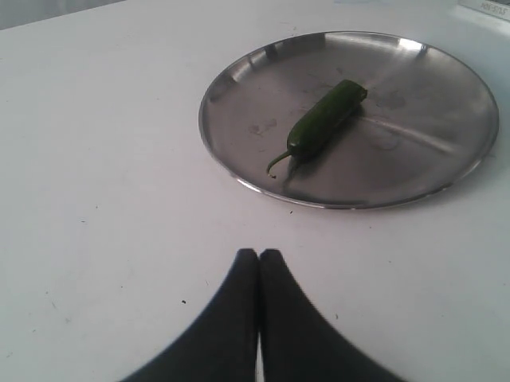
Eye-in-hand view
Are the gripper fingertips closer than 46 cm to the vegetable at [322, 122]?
yes
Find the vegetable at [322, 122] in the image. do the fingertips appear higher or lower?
lower
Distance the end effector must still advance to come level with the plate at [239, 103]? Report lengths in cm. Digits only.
30.0
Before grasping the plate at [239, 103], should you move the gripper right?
no
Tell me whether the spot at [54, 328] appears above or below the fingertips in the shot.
below
